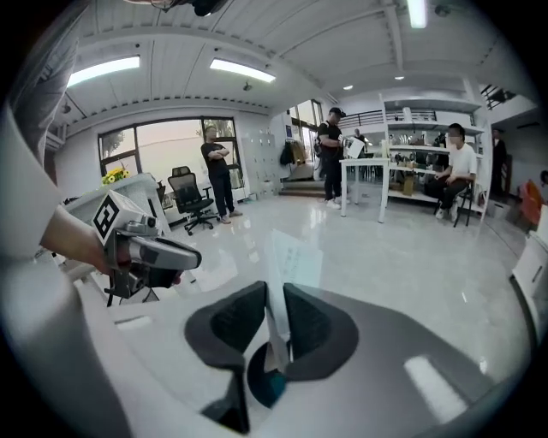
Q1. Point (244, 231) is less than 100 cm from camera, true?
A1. no

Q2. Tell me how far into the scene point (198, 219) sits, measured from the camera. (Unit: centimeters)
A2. 199.2 cm

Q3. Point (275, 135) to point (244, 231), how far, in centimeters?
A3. 394.8 cm

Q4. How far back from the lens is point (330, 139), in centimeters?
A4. 164.8 cm

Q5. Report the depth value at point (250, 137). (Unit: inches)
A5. 118.6 in

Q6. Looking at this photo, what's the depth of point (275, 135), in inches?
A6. 162.0 in

